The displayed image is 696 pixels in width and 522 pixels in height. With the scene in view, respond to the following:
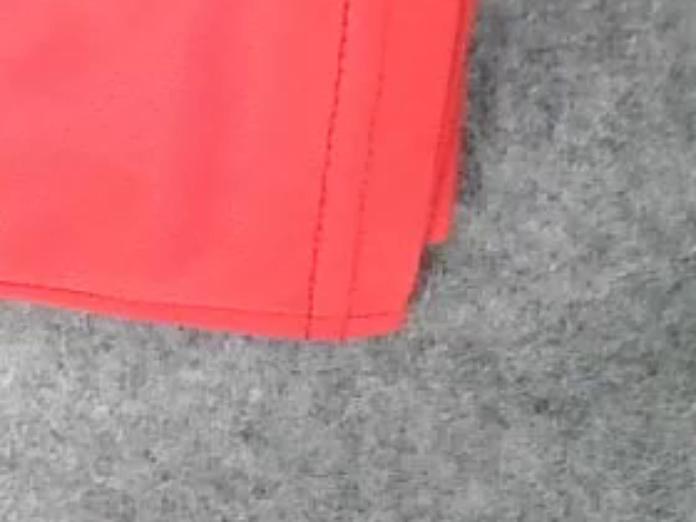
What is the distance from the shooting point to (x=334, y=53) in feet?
0.627

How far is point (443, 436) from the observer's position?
0.709ft

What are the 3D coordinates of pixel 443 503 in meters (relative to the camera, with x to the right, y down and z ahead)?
(0.019, 0.048, 0.221)

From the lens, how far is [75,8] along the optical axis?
0.186 m

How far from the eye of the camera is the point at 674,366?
0.703 ft

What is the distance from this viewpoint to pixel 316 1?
18.9cm

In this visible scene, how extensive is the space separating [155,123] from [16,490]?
79 millimetres

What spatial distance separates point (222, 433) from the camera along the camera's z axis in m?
0.213

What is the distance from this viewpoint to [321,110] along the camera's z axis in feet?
0.636

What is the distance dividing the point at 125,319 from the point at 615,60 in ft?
0.312

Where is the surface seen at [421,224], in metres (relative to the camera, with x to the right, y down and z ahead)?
(0.013, -0.006, 0.199)

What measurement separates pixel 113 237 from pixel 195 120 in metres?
0.026

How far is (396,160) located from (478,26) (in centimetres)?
2.5

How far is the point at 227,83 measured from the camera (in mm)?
192

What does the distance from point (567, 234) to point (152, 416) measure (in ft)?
0.273

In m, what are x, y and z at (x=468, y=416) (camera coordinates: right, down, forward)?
(0.023, 0.030, 0.215)

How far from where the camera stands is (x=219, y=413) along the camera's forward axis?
212 mm

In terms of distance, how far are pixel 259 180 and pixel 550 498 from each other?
86 mm
